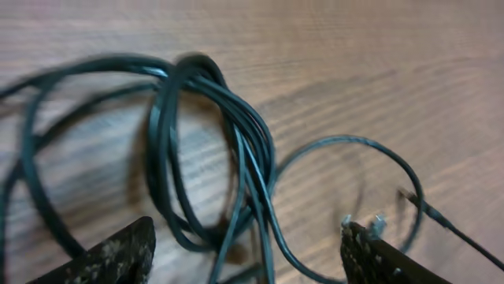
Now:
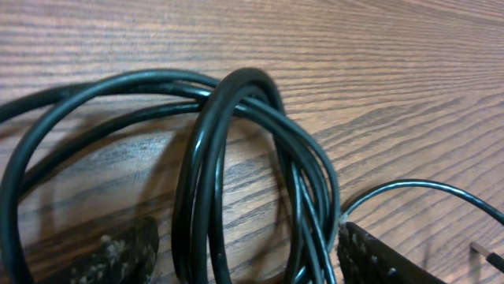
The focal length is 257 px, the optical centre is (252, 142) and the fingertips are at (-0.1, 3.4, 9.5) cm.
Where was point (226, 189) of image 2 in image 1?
[187, 147]
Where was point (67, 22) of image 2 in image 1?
[50, 23]
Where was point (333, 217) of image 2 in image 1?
[270, 166]
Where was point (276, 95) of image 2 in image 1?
[219, 74]
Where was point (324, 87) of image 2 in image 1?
[269, 65]
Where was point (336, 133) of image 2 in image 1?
[279, 102]
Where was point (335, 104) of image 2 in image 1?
[278, 78]
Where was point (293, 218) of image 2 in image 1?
[238, 167]
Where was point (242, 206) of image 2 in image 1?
[200, 159]
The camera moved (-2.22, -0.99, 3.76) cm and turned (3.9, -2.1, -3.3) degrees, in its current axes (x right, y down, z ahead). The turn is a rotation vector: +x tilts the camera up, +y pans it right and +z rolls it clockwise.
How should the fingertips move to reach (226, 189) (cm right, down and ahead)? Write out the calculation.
In image 1: (187, 147)
Lens distortion: small
Corrected for the turn = (187, 147) rotated by (-3.9, 2.1, 3.3) degrees = (196, 161)
Disparity in x = 196 - 226 = -30 px
Pixels from centre = 196 - 252 = -56 px
Depth = (focal length · move right - pixels from centre · move ahead) / disparity = (257 · (-2.22) - (-56) · 3.76) / (-30) = (-570.54 - (-210.56)) / (-30) = -359.98 / (-30) = 12.0 cm
Right of the camera = (x - centre x) · depth / focal length = (226 - 252) · 12.0 / 257 = -1.2 cm
Down from the camera = (y - centre y) · depth / focal length = (189 - 142) · 12.0 / 257 = 2.2 cm
Offset = (right, down, depth) - fingertips = (-1.2, 2.2, 12.0) - (-0.1, 3.4, 9.5) = (-1.1, -1.2, 2.5) cm
Between the fingers? no
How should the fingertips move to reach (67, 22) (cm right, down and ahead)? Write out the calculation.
In image 1: (50, 23)
Lens distortion: small
Corrected for the turn = (50, 23) rotated by (-3.9, 2.1, 3.3) degrees = (77, 36)
Disparity in y = 36 - 22 = 14 px
Pixels from centre = 36 - 142 = -106 px
Depth = (focal length · move down - pixels from centre · move ahead) / disparity = (257 · (-0.99) - (-106) · 3.76) / 14 = (-254.43 - (-398.56)) / 14 = 144.13 / 14 = 10.3 cm
Right of the camera = (x - centre x) · depth / focal length = (67 - 252) · 10.3 / 257 = -7.4 cm
Down from the camera = (y - centre y) · depth / focal length = (22 - 142) · 10.3 / 257 = -4.8 cm
Offset = (right, down, depth) - fingertips = (-7.4, -4.8, 10.3) - (-0.1, 3.4, 9.5) = (-7.3, -8.2, 0.8) cm
Between the fingers? no
